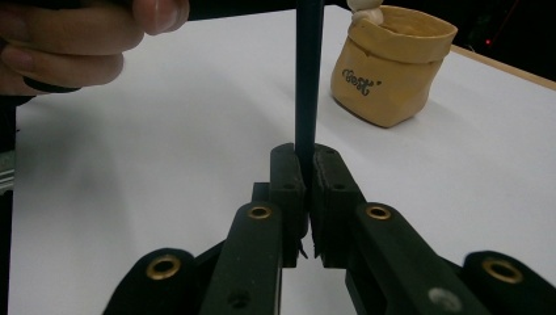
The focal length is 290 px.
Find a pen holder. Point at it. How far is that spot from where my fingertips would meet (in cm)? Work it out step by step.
Where the fingertips would meet: pixel (299, 179), depth ~ 11.2 cm
Pen holder: pixel (395, 51), depth ~ 20.2 cm
Forward = object depth - fingertip depth = 20.2 - 11.2 = 9.0 cm
Right of the fingertips ~ 7.6 cm
Down from the fingertips ~ -8.4 cm
Straight-line distance = sqrt(forward**2 + right**2 + down**2) = sqrt(9.0**2 + 7.6**2 + (-8.4)**2) = 14.5 cm
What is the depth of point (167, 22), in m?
0.11
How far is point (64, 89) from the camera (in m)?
0.14
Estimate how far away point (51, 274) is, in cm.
13.6
